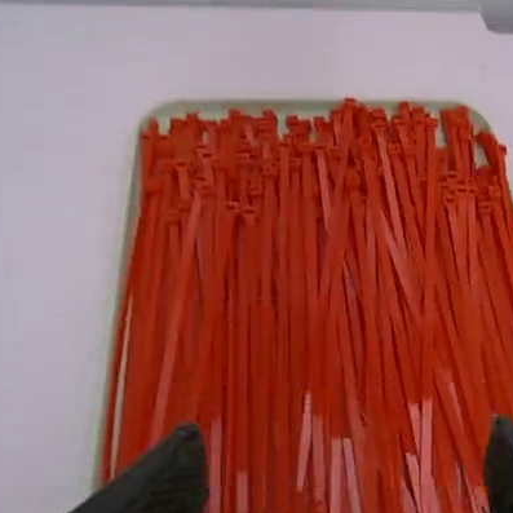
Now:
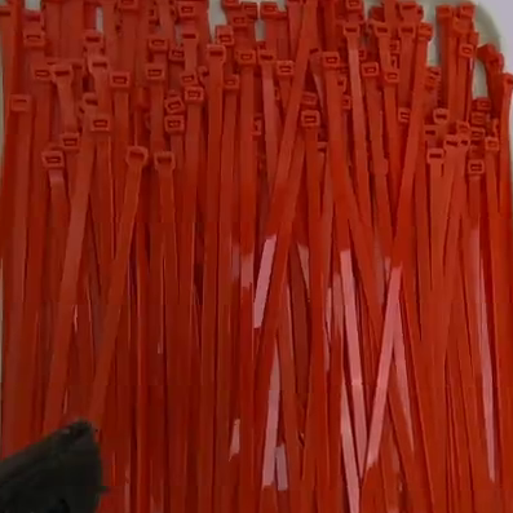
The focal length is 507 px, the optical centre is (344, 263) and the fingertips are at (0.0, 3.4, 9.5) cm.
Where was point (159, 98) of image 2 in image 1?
[245, 175]
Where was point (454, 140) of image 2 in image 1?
[463, 188]
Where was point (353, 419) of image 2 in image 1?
[406, 399]
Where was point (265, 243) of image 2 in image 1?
[324, 265]
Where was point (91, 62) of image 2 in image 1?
[200, 155]
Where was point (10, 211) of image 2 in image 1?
[141, 251]
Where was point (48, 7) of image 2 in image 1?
[173, 131]
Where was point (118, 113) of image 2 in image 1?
[218, 183]
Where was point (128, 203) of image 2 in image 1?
[224, 239]
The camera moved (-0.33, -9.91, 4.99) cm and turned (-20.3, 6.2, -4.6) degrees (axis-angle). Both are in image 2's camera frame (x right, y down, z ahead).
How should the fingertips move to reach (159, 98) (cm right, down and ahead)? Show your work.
In image 1: (245, 175)
Lens distortion: small
Without the rotation = (245, 175) rotated by (20.3, -6.2, 4.6) degrees = (184, -50)
Parallax in y = -50 − 98 = -148 px
Pixels from centre = -50 − 263 = -313 px
Depth = (focal length × move down − pixels from centre × move ahead) / parallax = (507 × (-9.91) − (-313) × 4.99) / (-148) = (-5024.37 − (-1561.87)) / (-148) = -3462.5 / (-148) = 23.4 cm
Right of the camera = (x − centre x) × depth / focal length = (159 − 344) × 23.4 / 507 = -8.5 cm
Down from the camera = (y − centre y) × depth / focal length = (98 − 263) × 23.4 / 507 = -7.6 cm
Offset = (right, down, depth) − fingertips = (-8.5, -7.6, 23.4) − (0.0, 3.4, 9.5) = (-8.5, -11.0, 13.9) cm
Between the fingers? no
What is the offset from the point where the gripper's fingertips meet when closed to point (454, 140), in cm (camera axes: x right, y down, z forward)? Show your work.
In image 1: (463, 188)
Lens distortion: small
Without the rotation = (463, 188) rotated by (20.3, -6.2, 4.6) degrees = (431, -1)
Parallax in y = -1 − 140 = -141 px
Pixels from centre = -1 − 263 = -264 px
Depth = (focal length × move down − pixels from centre × move ahead) / parallax = (507 × (-9.91) − (-264) × 4.99) / (-141) = (-5024.37 − (-1317.36)) / (-141) = -3707.01 / (-141) = 26.3 cm
Right of the camera = (x − centre x) × depth / focal length = (454 − 344) × 26.3 / 507 = 5.7 cm
Down from the camera = (y − centre y) × depth / focal length = (140 − 263) × 26.3 / 507 = -6.4 cm
Offset = (right, down, depth) − fingertips = (5.7, -6.4, 26.3) − (0.0, 3.4, 9.5) = (5.7, -9.8, 16.8) cm
Between the fingers? no
